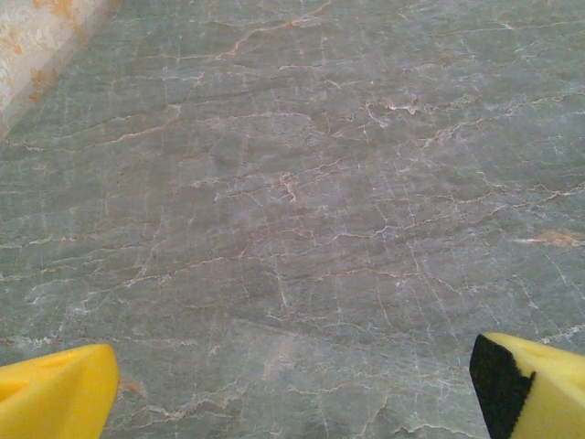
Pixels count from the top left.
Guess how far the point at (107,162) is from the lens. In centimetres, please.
Depth: 25.1 cm.
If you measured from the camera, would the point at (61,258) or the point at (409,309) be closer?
Should be the point at (409,309).
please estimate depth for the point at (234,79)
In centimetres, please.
Estimated at 29.0 cm.
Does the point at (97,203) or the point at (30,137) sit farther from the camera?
That's the point at (30,137).
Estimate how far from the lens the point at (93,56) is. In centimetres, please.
Roughly 32.3 cm.
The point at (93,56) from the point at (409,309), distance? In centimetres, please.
~33.8 cm
